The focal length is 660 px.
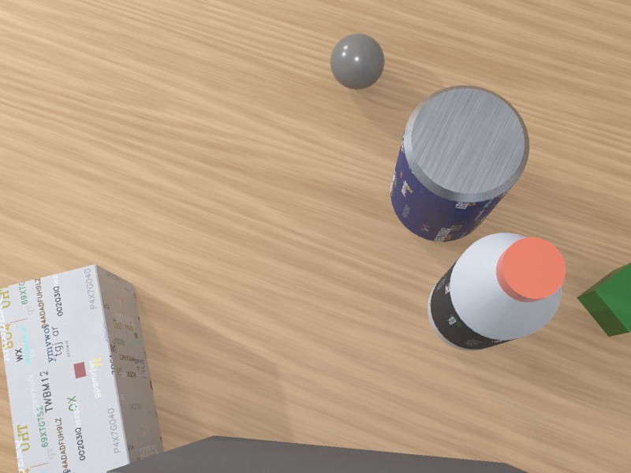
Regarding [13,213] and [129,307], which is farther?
[13,213]

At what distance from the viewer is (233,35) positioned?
531mm

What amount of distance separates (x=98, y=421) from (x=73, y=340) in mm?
51

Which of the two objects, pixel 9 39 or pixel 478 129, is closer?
pixel 478 129

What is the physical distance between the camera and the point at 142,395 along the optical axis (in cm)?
43.8

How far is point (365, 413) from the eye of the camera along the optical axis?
45.9cm

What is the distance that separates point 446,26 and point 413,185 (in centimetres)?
19.0

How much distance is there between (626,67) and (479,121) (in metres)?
0.201

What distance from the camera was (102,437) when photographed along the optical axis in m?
0.385

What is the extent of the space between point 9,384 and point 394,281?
261 millimetres

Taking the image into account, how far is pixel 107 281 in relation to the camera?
425 mm

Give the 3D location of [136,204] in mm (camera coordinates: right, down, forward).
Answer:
(-135, -24, 500)

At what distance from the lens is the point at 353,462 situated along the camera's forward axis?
14.18 inches

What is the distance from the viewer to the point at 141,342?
1.536ft

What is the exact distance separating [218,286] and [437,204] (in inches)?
6.96

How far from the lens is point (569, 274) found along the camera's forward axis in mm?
477

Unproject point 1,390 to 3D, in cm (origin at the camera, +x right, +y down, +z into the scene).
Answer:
(-22.4, 11.0, 47.1)

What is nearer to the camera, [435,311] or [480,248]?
[480,248]

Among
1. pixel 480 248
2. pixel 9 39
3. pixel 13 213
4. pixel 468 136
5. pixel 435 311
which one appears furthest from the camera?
pixel 9 39

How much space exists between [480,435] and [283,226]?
0.203 metres

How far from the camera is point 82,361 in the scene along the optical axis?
0.395 m

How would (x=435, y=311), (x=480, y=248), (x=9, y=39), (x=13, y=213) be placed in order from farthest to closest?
(x=9, y=39) > (x=13, y=213) > (x=435, y=311) > (x=480, y=248)

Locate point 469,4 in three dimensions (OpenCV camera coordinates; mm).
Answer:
(124, -187, 530)
